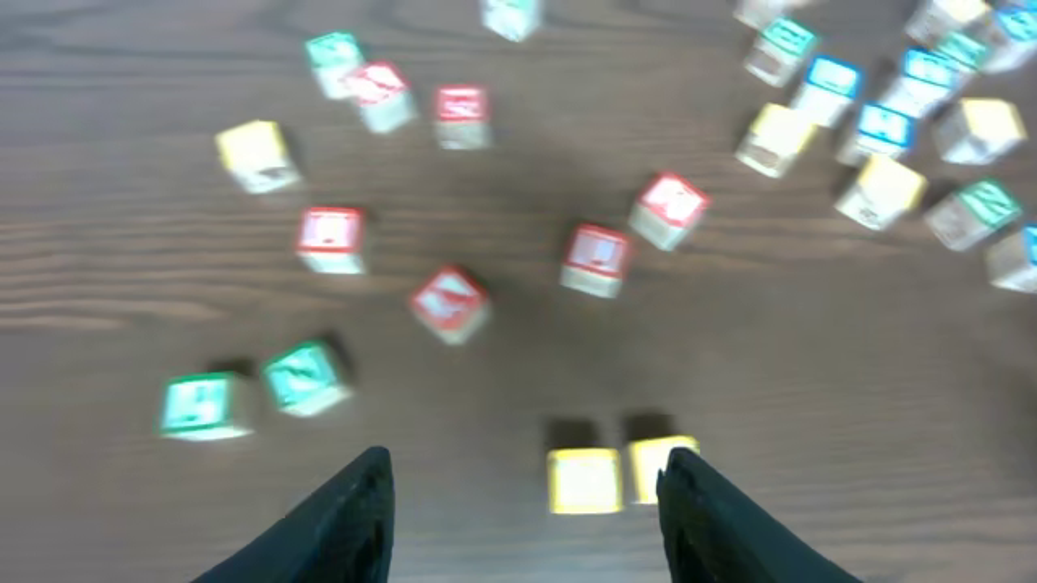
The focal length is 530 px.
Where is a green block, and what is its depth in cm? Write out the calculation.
Pixel: (308, 387)
Edge pixels: (288, 352), (318, 411)
Size in the image = √((318 - 288)² + (411 - 352)²) = 66 px
True size ≈ 3.7 cm
Distance from the camera = focal length × true size / size in the image = 530 × 3.7 / 66 = 29.7 cm
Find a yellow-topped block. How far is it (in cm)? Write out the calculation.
Pixel: (580, 468)
Edge pixels: (550, 481), (619, 481)
Size in the image = 619 - 550 = 69 px
True size ≈ 3.5 cm
Distance from the camera = focal length × true size / size in the image = 530 × 3.5 / 69 = 26.9 cm
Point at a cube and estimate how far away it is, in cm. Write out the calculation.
Pixel: (671, 204)
Edge pixels: (646, 239), (688, 183)
Size in the image = √((688 - 646)² + (239 - 183)²) = 70 px
True size ≈ 4.3 cm
Distance from the camera = focal length × true size / size in the image = 530 × 4.3 / 70 = 32.6 cm
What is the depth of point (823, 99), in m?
0.36
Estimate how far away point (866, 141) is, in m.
0.34
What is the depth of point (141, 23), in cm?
41.1
